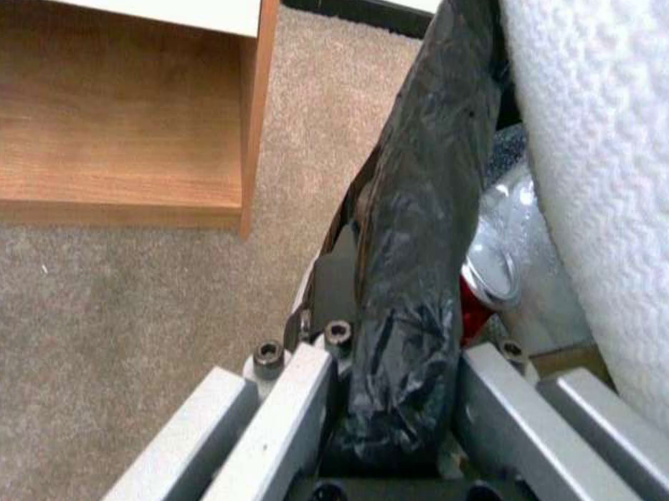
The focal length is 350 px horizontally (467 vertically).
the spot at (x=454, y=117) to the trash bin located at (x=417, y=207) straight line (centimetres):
2.3
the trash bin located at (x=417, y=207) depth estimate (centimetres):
8.5
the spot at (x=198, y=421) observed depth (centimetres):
7.2
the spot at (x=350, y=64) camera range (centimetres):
71.3
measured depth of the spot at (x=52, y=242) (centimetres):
45.9
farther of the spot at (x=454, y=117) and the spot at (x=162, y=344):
spot at (x=162, y=344)
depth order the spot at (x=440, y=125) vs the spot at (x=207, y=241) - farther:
spot at (x=207, y=241)
